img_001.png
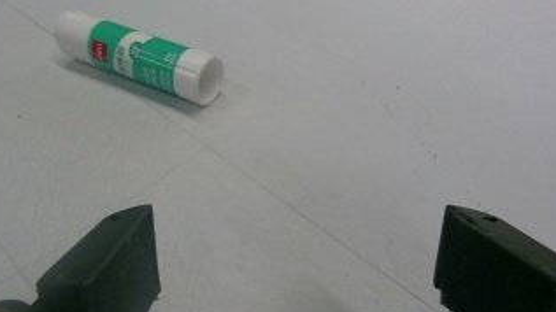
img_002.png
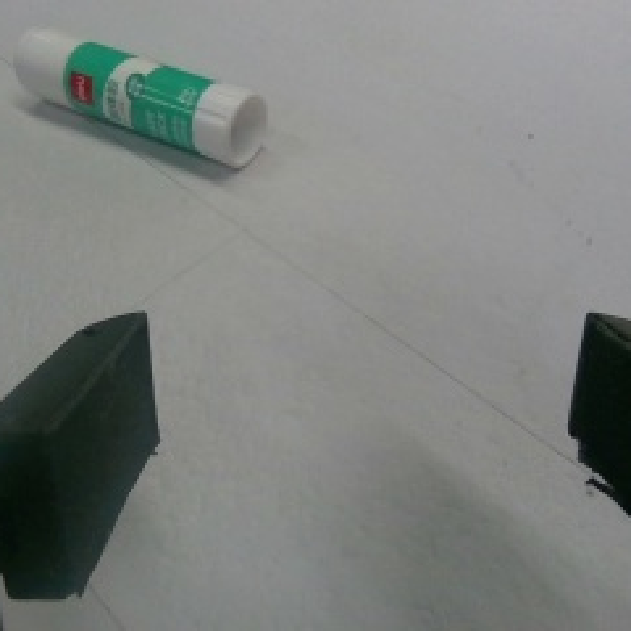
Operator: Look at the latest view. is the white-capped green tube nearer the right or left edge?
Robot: left
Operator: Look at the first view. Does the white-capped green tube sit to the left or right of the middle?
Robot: left
